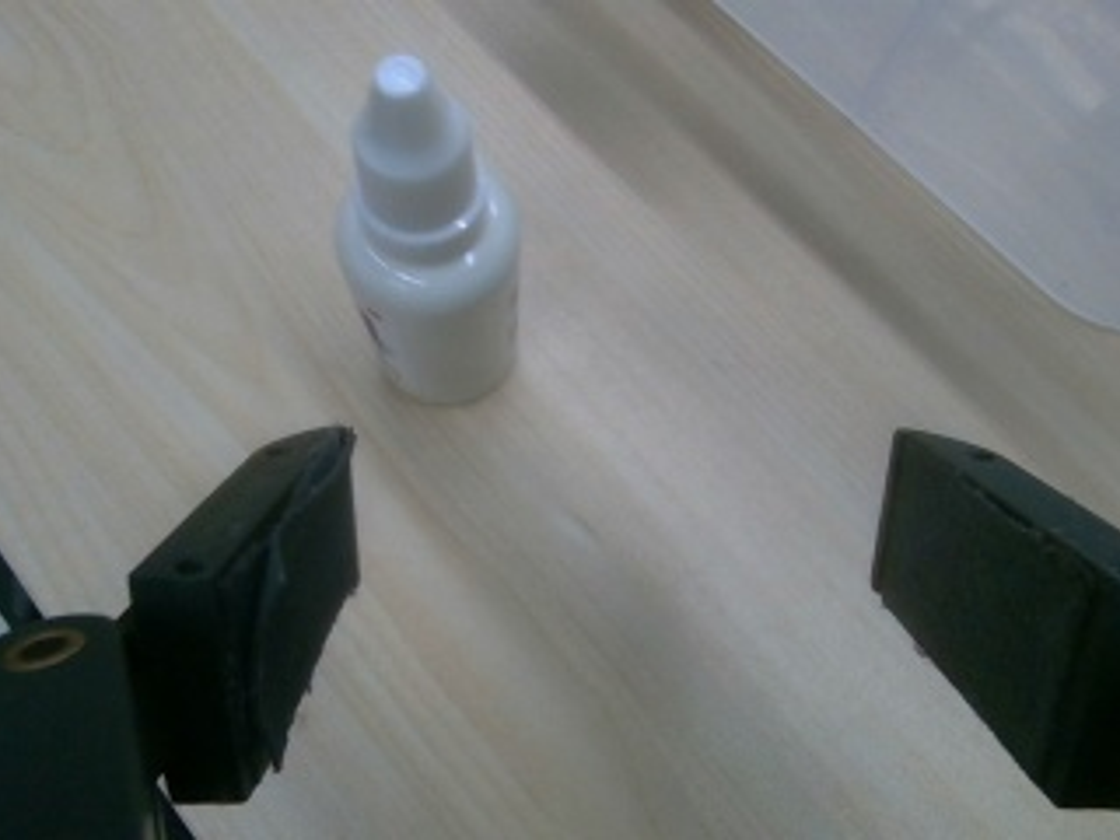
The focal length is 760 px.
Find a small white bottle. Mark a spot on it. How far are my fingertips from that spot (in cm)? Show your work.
Where the fingertips would meet: at (604, 464), depth ≈ 11.2 cm
Small white bottle: at (428, 225), depth ≈ 11.0 cm
Ahead = object depth - fingertip depth = 11.0 - 11.2 = -0.2 cm
Right of the fingertips ≈ -2.6 cm
Down from the fingertips ≈ -3.5 cm
Straight-line distance = sqrt(ahead^2 + right^2 + down^2) = sqrt((-0.2)^2 + (-2.6)^2 + (-3.5)^2) = 4.4 cm
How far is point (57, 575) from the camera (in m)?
0.15
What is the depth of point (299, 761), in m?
0.15
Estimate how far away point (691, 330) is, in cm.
17.6
